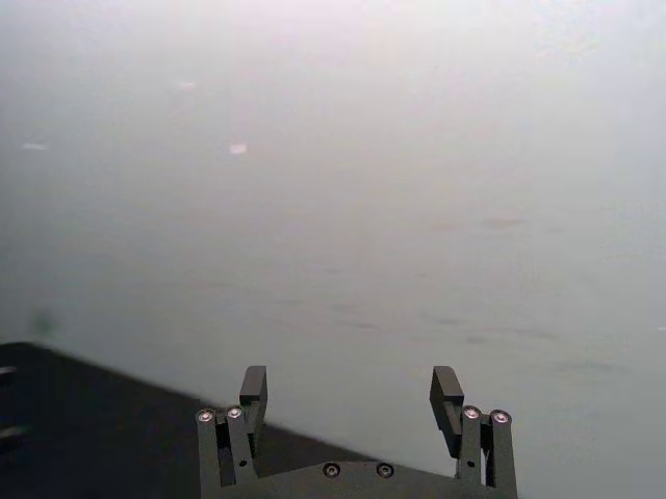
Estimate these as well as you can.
**In the actual world, pixel <281, 29> is how far from pixel <143, 281>? (in millimeters)**
~416 mm

**I need to know: is pixel <48, 238> nearer the camera than pixel <281, 29> is?**
no

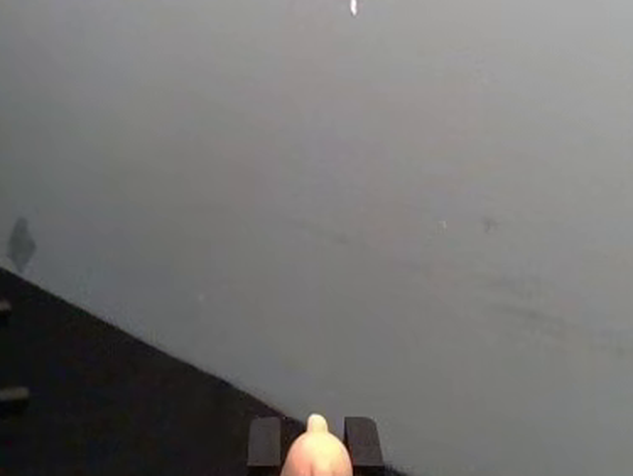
**In the actual world, pixel <5, 269> is how far from pixel <2, 449>? (in millimeters)**
~421 mm

**I need to know: is pixel <2, 449> nearer the camera than pixel <54, 48> is?**
yes

